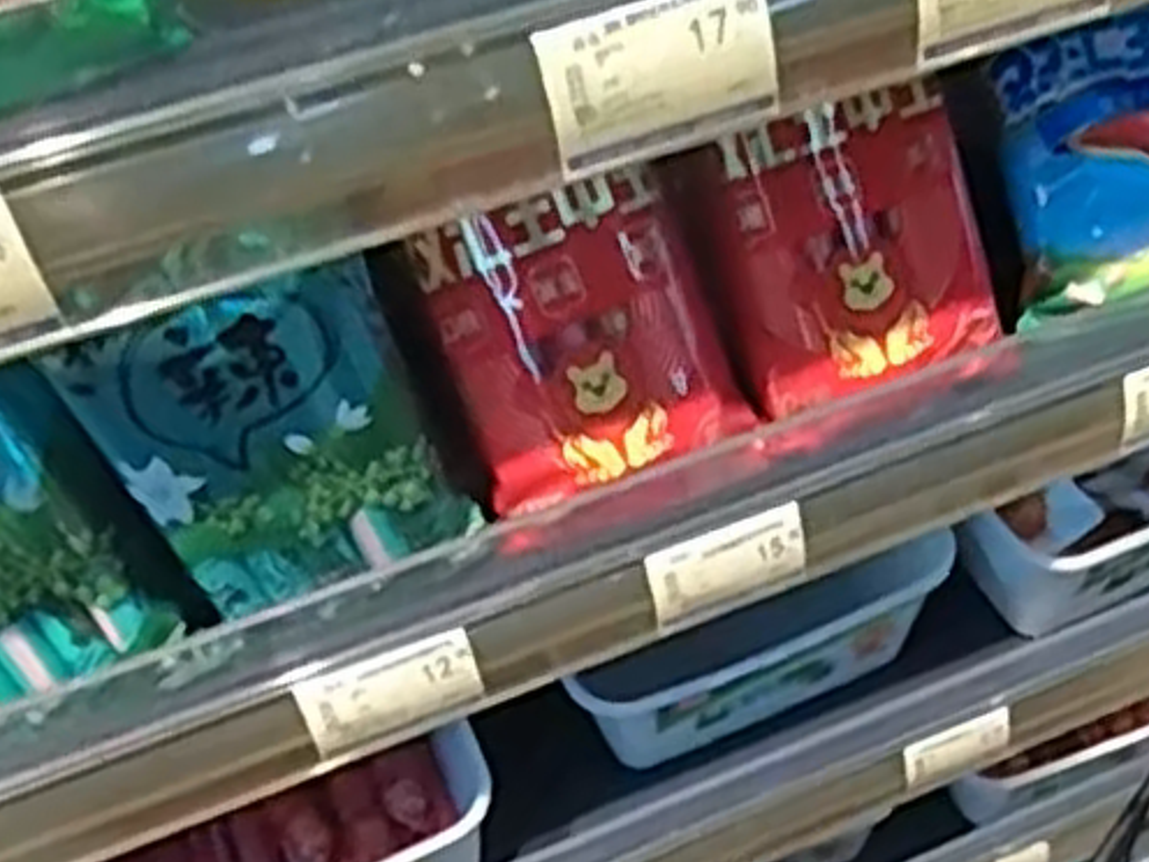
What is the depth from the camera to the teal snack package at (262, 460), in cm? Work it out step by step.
Edge pixels: (198, 301), (331, 585)
Physical span parallel to the image plane: about 10.2 cm
Apparent span = sqrt((331 - 198)^2 + (585 - 301)^2) = 314 px
Focal length: about 1460 px
Depth = focal length * physical span / apparent span = 1460 * 10.2 / 314 = 47.4 cm
